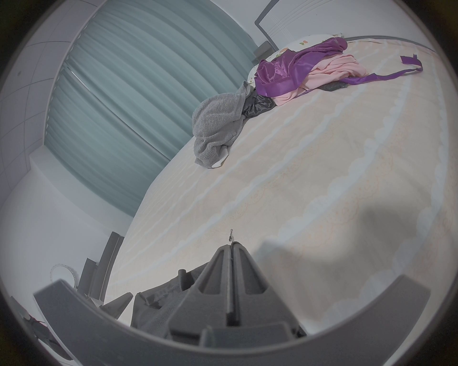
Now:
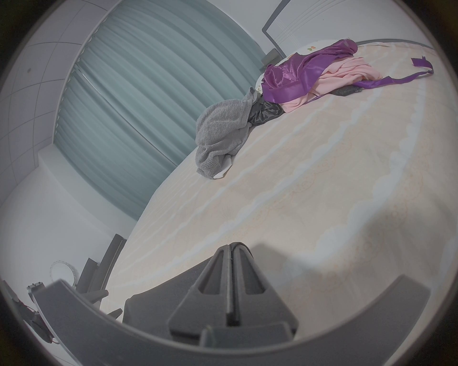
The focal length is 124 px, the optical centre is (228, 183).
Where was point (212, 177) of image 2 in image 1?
[211, 166]
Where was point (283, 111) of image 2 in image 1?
[275, 105]
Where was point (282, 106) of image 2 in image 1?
[274, 100]
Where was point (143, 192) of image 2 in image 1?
[137, 188]
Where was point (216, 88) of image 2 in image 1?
[208, 81]
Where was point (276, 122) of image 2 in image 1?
[268, 114]
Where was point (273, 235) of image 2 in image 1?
[269, 209]
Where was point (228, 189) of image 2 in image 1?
[227, 176]
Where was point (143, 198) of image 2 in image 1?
[137, 193]
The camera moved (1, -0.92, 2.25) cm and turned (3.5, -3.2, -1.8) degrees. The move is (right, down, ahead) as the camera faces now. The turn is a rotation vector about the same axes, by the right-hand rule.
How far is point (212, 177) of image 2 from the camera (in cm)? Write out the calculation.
Match in image 1: (211, 166)
Lens distortion: small
With the camera's turn undone = (211, 166) rotated by (-3.5, 3.2, 1.8) degrees = (219, 173)
Disparity in x = 219 - 212 = 7 px, too small to triangulate
Depth by eye ≈ 26.4 cm
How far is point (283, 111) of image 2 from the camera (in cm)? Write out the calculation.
Match in image 1: (275, 105)
Lens distortion: too large to triangulate
Depth by eye ≈ 25.4 cm
